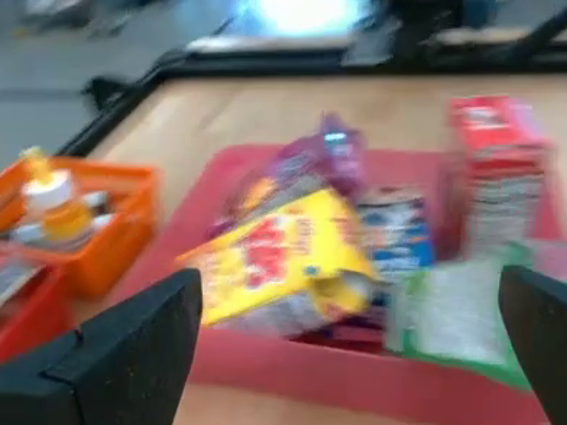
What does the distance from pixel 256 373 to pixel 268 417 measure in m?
0.031

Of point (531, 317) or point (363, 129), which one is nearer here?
point (531, 317)

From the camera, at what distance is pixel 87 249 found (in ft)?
1.091

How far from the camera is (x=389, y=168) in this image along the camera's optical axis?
0.355 metres

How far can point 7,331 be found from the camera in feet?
0.914

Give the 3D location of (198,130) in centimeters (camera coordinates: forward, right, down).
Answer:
(56.6, -10.1, -9.8)

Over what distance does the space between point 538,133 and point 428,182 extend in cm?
10.6

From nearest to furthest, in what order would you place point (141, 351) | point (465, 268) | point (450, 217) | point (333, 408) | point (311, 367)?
point (141, 351)
point (465, 268)
point (311, 367)
point (333, 408)
point (450, 217)

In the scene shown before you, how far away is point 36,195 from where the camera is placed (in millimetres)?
318

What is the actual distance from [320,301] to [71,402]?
194mm

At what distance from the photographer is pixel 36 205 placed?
1.054 ft

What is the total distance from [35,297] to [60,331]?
0.041m

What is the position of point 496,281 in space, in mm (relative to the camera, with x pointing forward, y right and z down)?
(201, 94, 30)

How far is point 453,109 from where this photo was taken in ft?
0.933

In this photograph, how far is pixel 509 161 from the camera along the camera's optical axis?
0.241m

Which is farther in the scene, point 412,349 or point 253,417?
point 253,417

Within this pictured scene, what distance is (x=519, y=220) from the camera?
0.264 metres

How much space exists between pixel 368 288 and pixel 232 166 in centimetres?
17.9

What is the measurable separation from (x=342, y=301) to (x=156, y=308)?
173mm

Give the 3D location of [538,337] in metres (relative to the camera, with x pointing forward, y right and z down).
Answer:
(0.089, 0.050, 0.024)

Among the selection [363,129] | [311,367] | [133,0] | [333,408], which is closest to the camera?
[311,367]

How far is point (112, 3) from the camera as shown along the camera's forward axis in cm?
440.0

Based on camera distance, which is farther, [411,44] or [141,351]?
[411,44]
